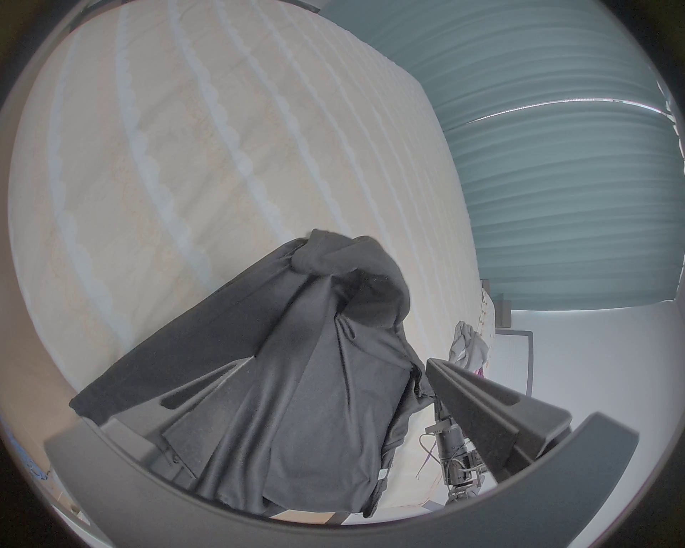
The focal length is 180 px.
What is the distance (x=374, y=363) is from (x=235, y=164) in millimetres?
285

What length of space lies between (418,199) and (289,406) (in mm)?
446

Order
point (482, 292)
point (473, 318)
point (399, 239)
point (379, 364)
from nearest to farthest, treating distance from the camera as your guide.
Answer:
point (379, 364), point (399, 239), point (473, 318), point (482, 292)

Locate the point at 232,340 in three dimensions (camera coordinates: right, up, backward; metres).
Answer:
(-0.085, -0.052, -0.126)

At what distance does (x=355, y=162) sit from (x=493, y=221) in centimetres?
152.6

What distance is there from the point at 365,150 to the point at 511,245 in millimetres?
1630

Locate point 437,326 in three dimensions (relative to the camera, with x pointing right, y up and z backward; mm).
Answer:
(254, -138, -448)

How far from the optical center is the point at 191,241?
0.112 metres

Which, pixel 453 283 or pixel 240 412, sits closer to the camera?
pixel 240 412

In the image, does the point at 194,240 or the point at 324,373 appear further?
the point at 324,373

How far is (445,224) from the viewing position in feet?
1.787

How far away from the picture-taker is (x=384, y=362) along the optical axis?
265mm

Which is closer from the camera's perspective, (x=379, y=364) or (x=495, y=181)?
(x=379, y=364)

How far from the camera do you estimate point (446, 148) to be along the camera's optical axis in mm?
802

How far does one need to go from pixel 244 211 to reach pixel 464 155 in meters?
1.559

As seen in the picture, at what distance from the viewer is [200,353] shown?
0.108m

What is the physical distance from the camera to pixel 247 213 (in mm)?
143

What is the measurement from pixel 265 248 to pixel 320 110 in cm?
20.9

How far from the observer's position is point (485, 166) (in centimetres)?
100.2

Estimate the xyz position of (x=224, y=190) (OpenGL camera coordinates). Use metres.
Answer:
(-0.097, 0.069, -0.128)

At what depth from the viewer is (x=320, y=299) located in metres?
0.174

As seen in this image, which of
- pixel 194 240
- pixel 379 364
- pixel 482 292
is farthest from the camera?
pixel 482 292

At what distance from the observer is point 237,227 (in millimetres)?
137
